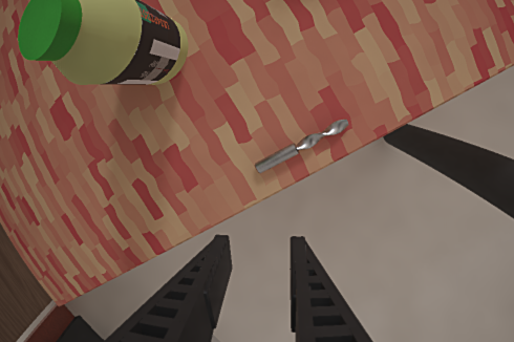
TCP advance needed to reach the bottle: 13 mm
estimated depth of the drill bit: 187 mm
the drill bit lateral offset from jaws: right by 21 mm
